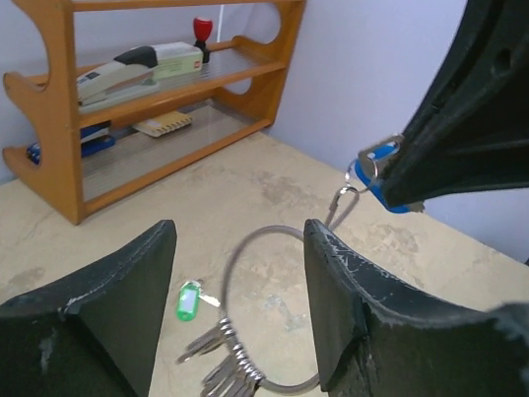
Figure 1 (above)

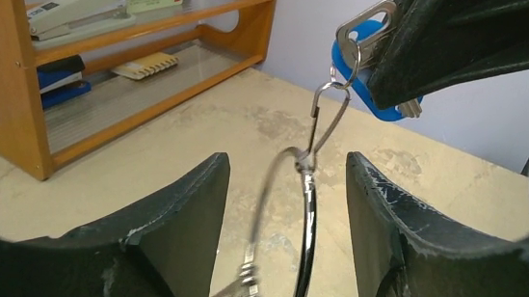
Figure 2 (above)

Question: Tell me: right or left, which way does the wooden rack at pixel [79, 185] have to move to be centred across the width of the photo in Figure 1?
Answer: right

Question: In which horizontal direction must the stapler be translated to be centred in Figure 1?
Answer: right

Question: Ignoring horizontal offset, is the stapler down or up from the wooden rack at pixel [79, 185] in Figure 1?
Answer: up

